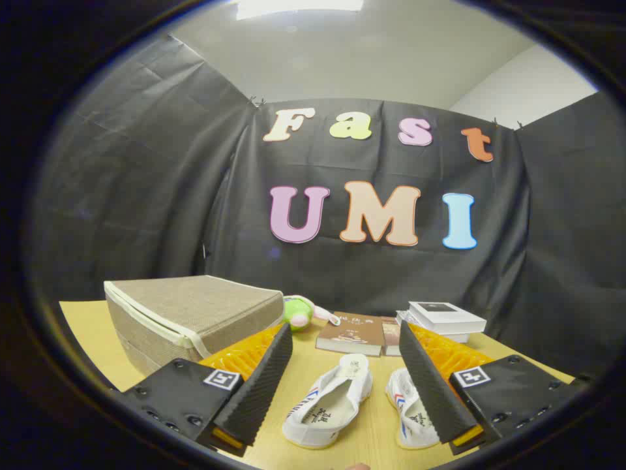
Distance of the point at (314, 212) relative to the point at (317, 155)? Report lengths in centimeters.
Roughly 38.5cm.
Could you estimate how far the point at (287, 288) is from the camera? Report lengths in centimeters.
Roughly 101.9cm.
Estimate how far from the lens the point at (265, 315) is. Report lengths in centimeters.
Roughly 33.1cm.
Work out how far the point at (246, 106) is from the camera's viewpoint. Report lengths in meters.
Roughly 1.279m.
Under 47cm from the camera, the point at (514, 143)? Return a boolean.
False
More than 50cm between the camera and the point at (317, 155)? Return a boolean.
True
